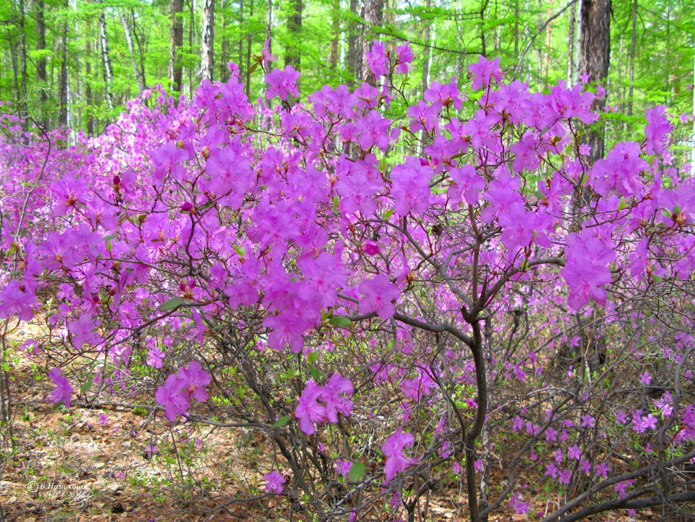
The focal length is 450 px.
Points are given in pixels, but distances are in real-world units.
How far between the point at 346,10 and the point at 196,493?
460 centimetres

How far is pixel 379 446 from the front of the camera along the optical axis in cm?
198

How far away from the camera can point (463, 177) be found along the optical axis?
1.34 metres

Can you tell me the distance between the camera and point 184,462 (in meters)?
3.43

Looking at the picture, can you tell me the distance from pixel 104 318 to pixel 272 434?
36.6 inches

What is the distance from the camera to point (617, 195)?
7.36ft

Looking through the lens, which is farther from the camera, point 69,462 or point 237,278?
point 69,462

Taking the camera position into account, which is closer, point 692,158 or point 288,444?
point 288,444

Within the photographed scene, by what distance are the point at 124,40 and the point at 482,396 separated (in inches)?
882

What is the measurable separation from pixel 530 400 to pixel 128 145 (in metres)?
5.81

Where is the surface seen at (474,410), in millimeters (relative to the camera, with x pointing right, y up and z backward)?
(872, -1029, -3061)

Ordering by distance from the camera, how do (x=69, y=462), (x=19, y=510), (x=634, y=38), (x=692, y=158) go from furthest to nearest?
(x=634, y=38) → (x=692, y=158) → (x=69, y=462) → (x=19, y=510)

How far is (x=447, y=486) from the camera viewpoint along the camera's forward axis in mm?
3539

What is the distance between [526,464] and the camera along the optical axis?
3.80m

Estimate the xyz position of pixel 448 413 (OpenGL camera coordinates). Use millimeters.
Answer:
(468, -707, -2066)

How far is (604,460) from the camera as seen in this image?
294cm

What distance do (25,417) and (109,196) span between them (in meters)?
3.34

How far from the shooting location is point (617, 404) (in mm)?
2562

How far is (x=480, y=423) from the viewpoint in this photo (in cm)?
190

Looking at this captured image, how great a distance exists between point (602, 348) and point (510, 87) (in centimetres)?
346

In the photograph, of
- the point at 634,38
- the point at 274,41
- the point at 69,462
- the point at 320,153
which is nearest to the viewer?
the point at 320,153

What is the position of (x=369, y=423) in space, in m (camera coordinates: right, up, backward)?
(0.10, -0.73, -2.00)
